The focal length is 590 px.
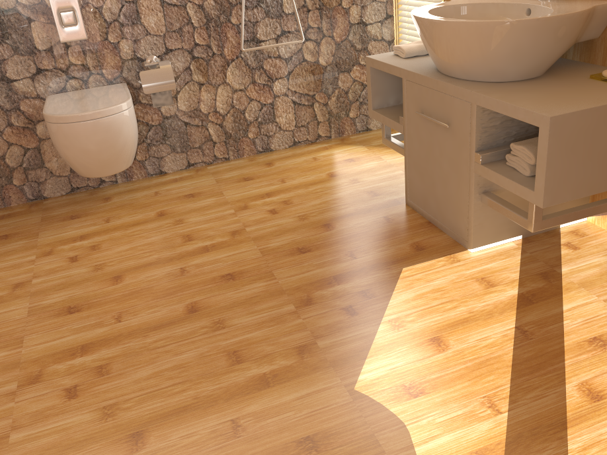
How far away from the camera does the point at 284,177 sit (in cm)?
288

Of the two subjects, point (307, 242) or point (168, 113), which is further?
point (168, 113)

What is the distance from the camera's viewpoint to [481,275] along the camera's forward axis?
193 centimetres

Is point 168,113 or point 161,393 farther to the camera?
point 168,113

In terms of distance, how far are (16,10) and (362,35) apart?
5.53 ft

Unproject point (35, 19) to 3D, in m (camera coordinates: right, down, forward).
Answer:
(-1.20, -0.93, 2.60)

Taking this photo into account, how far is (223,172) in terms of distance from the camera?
3.05 m

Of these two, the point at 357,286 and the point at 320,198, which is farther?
the point at 320,198

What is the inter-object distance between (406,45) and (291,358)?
1.42m

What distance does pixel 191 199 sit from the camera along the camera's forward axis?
109 inches

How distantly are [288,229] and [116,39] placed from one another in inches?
49.9

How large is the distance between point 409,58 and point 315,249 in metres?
0.88

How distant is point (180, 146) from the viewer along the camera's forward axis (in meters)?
3.04

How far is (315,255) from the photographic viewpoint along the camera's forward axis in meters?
2.16

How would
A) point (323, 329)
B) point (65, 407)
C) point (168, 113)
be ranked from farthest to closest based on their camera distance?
1. point (168, 113)
2. point (323, 329)
3. point (65, 407)

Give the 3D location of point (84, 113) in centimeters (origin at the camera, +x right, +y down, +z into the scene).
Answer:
(-88, -46, 234)

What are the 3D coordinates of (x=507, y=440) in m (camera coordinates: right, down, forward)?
(0.46, 0.48, 1.32)

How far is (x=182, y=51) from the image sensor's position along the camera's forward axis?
2861mm

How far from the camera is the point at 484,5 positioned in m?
2.17

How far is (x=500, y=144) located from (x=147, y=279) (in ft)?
4.30

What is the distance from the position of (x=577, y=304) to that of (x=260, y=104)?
6.30 feet

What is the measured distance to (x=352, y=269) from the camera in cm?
204

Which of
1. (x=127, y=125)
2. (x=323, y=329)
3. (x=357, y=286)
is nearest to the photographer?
(x=323, y=329)
